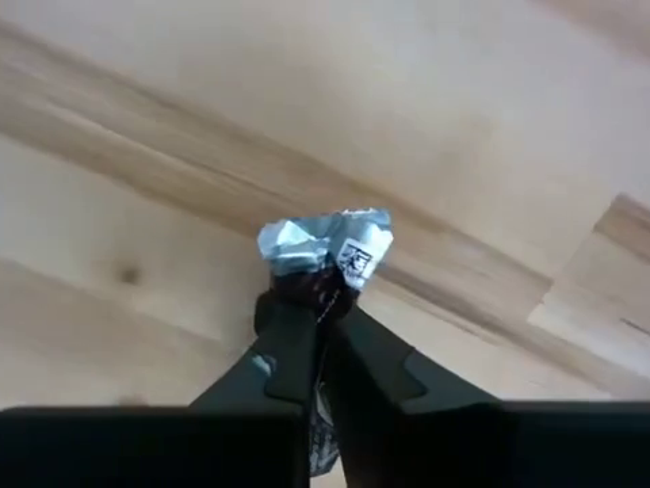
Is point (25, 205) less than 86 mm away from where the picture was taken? no
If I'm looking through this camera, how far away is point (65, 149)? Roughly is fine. 105 mm
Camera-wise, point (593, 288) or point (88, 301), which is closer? point (88, 301)
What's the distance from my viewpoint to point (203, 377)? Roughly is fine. 136 mm
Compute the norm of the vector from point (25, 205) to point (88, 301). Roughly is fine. 32 mm
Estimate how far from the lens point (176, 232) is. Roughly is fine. 118 mm
